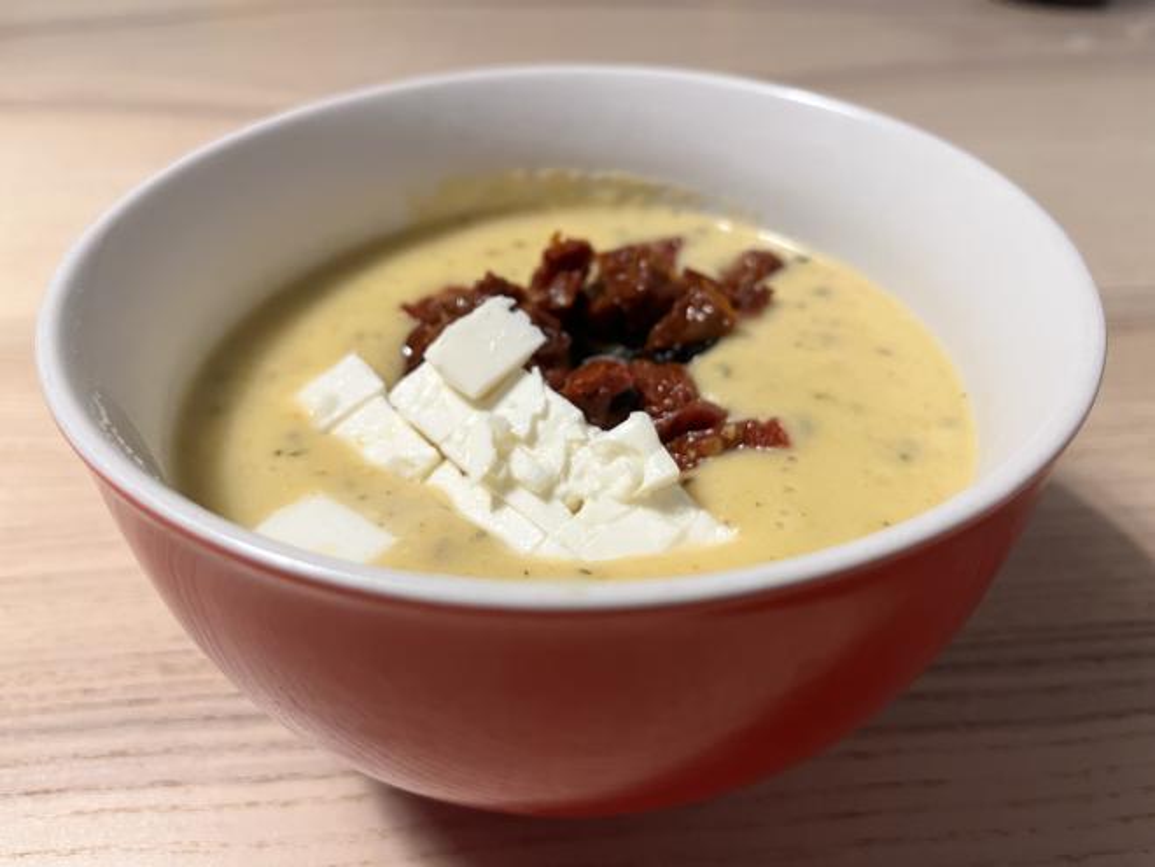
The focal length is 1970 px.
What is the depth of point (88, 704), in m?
0.30
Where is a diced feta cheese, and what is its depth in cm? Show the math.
Pixel: (328, 529)
Edge pixels: (266, 517), (392, 542)
Size in pixels = √((392 - 266)² + (542 - 517)²) = 128 px
Actual size ≈ 1.9 cm
Depth = focal length × actual size / size in pixels = 1970 × 1.9 / 128 = 29.2 cm
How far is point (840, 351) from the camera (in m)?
0.34
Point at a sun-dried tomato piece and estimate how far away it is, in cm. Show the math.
Pixel: (727, 440)
Edge pixels: (667, 451), (784, 428)
Size in pixels = √((784 - 667)² + (451 - 428)²) = 119 px
Actual size ≈ 1.9 cm
Depth = focal length × actual size / size in pixels = 1970 × 1.9 / 119 = 31.5 cm
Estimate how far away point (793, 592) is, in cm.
23.2
